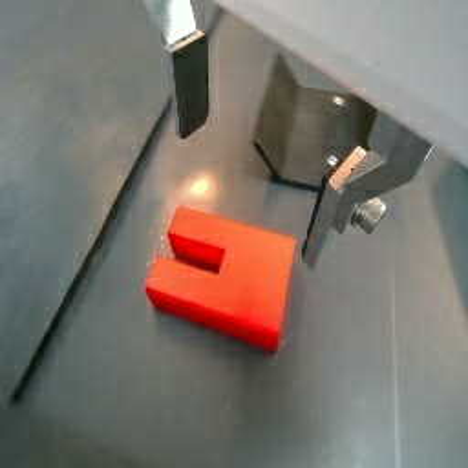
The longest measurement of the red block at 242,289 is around 9.7 centimetres.
